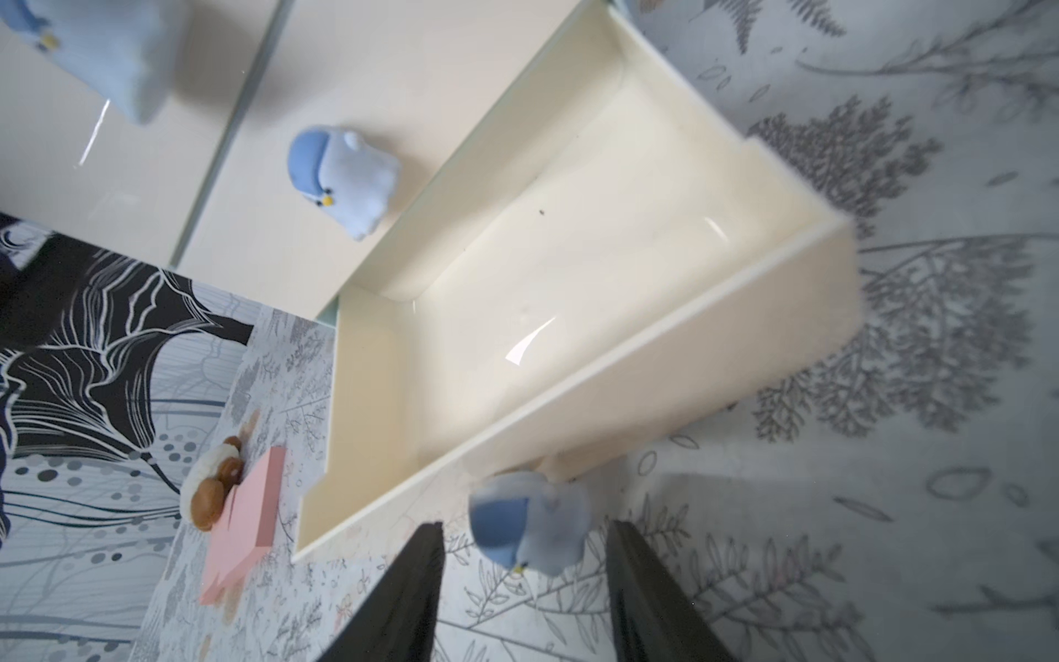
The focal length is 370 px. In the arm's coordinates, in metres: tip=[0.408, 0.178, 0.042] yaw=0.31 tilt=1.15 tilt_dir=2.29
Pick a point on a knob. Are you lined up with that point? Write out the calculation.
Knob: pixel (530, 521)
Where the gripper would land if lowered straight down: (526, 542)
Error right in the image ≈ 0.008 m
Error up in the image ≈ 0.004 m
Image right, in the arm's axes = (cos(yaw), sin(yaw)) = (cos(0.31), sin(0.31)) = (0.952, 0.305)
Image up, in the arm's axes = (-sin(yaw), cos(yaw)) = (-0.305, 0.952)
Move = error right * image right + error up * image up = 0.008 * (0.952, 0.305) + 0.004 * (-0.305, 0.952) = (0.006, 0.006) m
Target = tip + move = (0.408, 0.178) + (0.006, 0.006) = (0.414, 0.184) m
Length of the move = sqrt(0.006^2 + 0.006^2) = 0.008 m
Lined up (within 0.02 m)? 0.008 < 0.02, so yes
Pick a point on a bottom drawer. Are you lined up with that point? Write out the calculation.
Bottom drawer: pixel (545, 268)
Where the gripper would land if lowered straight down: (526, 542)
Error right in the image ≈ -0.003 m
Error up in the image ≈ 0.095 m
Image right, in the arm's axes = (cos(yaw), sin(yaw)) = (cos(0.31), sin(0.31)) = (0.952, 0.305)
Image up, in the arm's axes = (-sin(yaw), cos(yaw)) = (-0.305, 0.952)
Move = error right * image right + error up * image up = -0.003 * (0.952, 0.305) + 0.095 * (-0.305, 0.952) = (-0.032, 0.090) m
Target = tip + move = (0.408, 0.178) + (-0.032, 0.090) = (0.376, 0.268) m
Length of the move = sqrt((-0.032)^2 + 0.090^2) = 0.096 m
Lined up (within 0.02 m)? 0.096 >= 0.02, so no
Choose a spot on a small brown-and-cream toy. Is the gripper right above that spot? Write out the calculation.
Small brown-and-cream toy: pixel (209, 484)
Where the gripper would land if lowered straight down: (526, 542)
Error right in the image ≈ -0.422 m
Error up in the image ≈ 0.055 m
Image right, in the arm's axes = (cos(yaw), sin(yaw)) = (cos(0.31), sin(0.31)) = (0.952, 0.305)
Image up, in the arm's axes = (-sin(yaw), cos(yaw)) = (-0.305, 0.952)
Move = error right * image right + error up * image up = -0.422 * (0.952, 0.305) + 0.055 * (-0.305, 0.952) = (-0.419, -0.076) m
Target = tip + move = (0.408, 0.178) + (-0.419, -0.076) = (-0.011, 0.102) m
Length of the move = sqrt((-0.419)^2 + (-0.076)^2) = 0.426 m
Lined up (within 0.02 m)? 0.426 >= 0.02, so no
